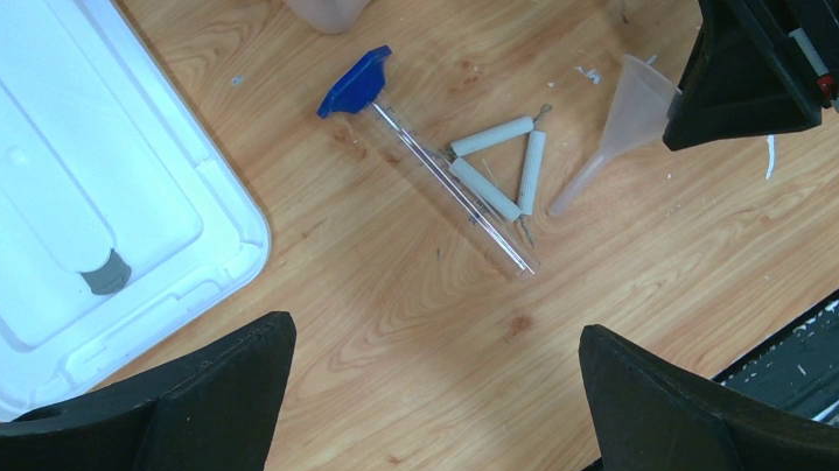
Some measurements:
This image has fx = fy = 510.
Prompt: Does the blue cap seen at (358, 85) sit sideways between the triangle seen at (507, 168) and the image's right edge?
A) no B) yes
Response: A)

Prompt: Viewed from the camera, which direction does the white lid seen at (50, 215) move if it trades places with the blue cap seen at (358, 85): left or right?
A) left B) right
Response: B)

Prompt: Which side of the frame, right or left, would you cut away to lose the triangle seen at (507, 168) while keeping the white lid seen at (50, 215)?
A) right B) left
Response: A)

